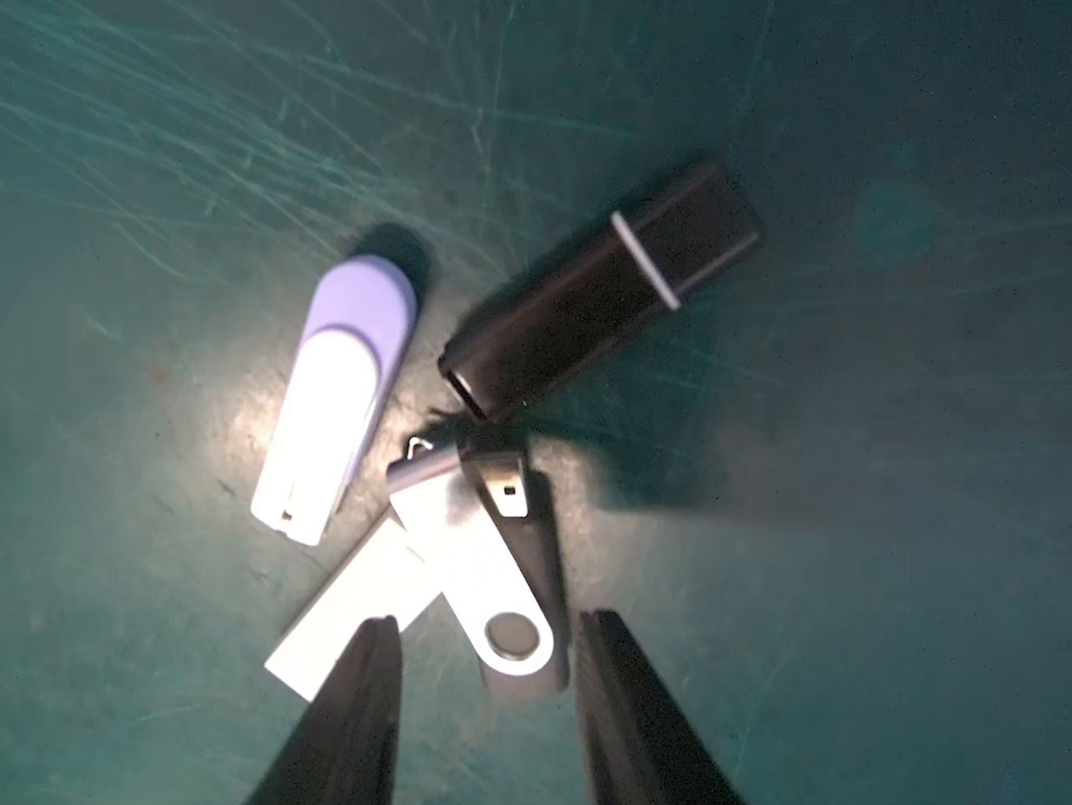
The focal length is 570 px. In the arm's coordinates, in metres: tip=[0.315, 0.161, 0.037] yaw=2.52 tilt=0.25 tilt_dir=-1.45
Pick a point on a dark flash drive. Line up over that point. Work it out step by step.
Dark flash drive: at (637, 265)
Going straight down, the gripper lands at: (493, 584)
Offset right in the picture ~ 0.023 m
Offset up in the picture ~ 0.059 m
Picture right, in the arm's axes = (cos(yaw), sin(yaw)) = (cos(2.52), sin(2.52)) = (-0.813, 0.582)
Picture up, in the arm's axes = (-sin(yaw), cos(yaw)) = (-0.582, -0.813)
Move = offset right * picture right + offset up * picture up = 0.023 * (-0.813, 0.582) + 0.059 * (-0.582, -0.813) = (-0.053, -0.035) m
Target = tip + move = (0.315, 0.161) + (-0.053, -0.035) = (0.262, 0.126) m
Length of the move = sqrt((-0.053)**2 + (-0.035)**2) = 0.064 m
Already lined up (within 0.02 m)? 0.064 >= 0.02, so no
